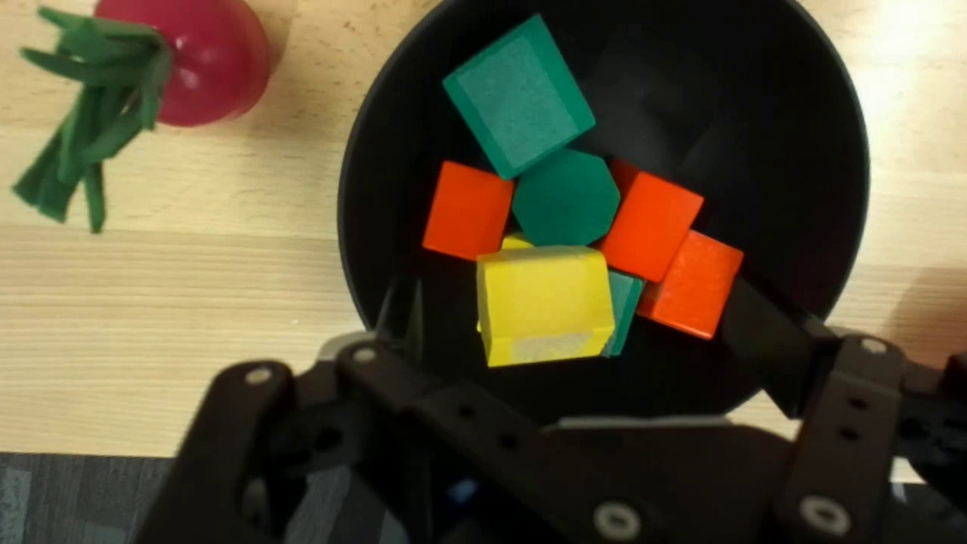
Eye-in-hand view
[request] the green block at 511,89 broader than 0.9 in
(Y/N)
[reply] Y.
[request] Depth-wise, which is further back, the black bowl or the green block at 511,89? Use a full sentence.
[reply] Of the black bowl and the green block at 511,89, the one farther from the camera is the black bowl.
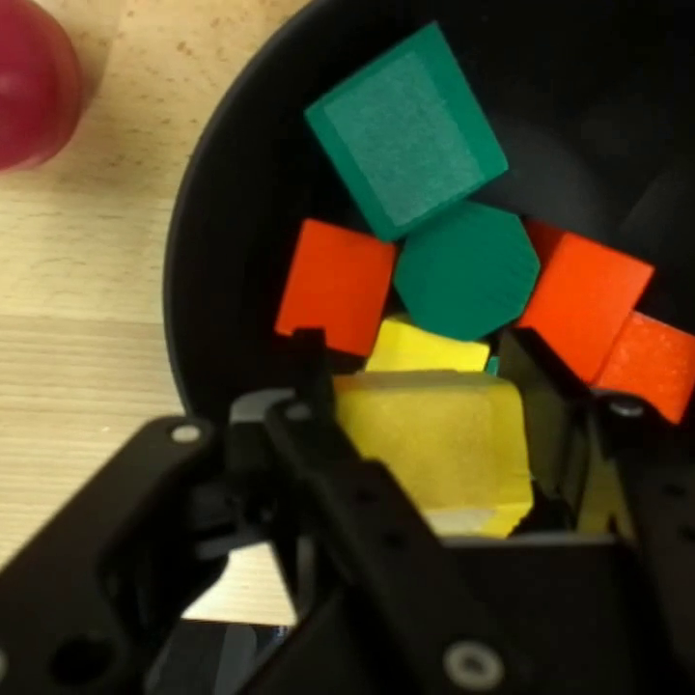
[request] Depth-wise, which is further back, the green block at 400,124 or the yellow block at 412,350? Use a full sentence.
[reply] Of the green block at 400,124 and the yellow block at 412,350, the one farther from the camera is the yellow block.
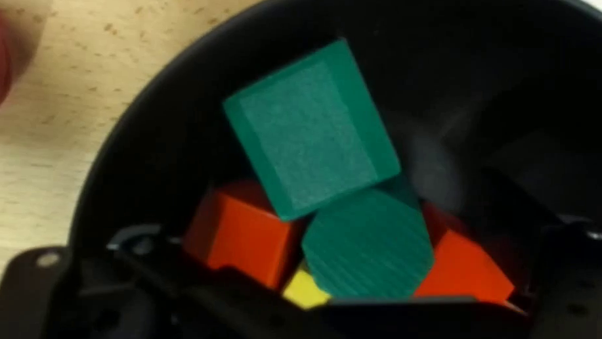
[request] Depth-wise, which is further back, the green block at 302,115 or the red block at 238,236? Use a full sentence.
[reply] Of the green block at 302,115 and the red block at 238,236, the one farther from the camera is the red block.
